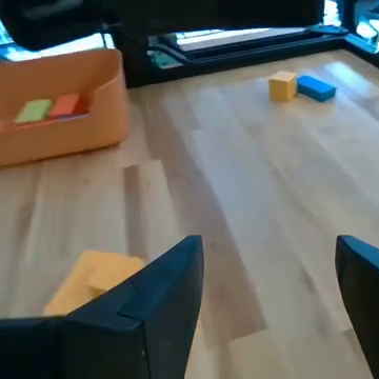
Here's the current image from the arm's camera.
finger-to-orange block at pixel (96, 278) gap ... 17.1cm
